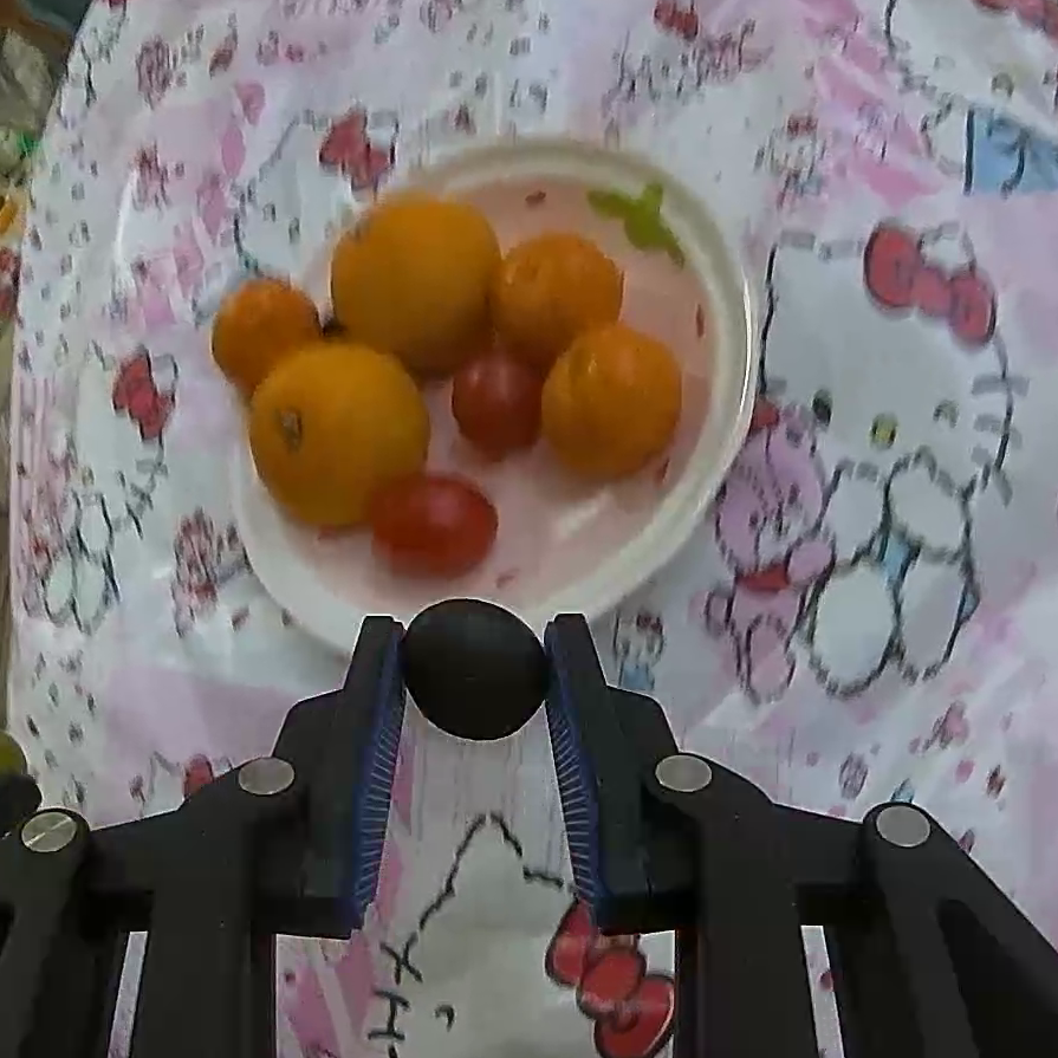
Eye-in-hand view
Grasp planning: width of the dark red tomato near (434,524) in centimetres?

4.1 cm.

